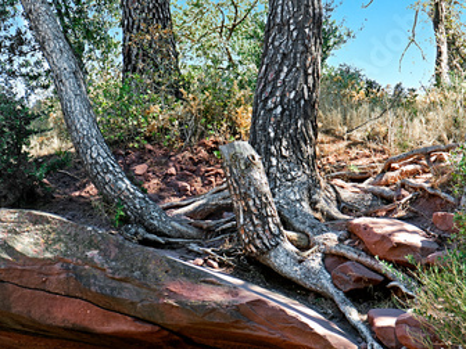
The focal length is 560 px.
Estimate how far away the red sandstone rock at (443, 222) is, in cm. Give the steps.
Opposite edges: (432, 222), (455, 222)
Real span ≈ 24.8 cm
Apparent span = 455 - 432 = 23 px
Depth = focal length * real span / apparent span = 560 * 24.8 / 23 = 603.8 cm
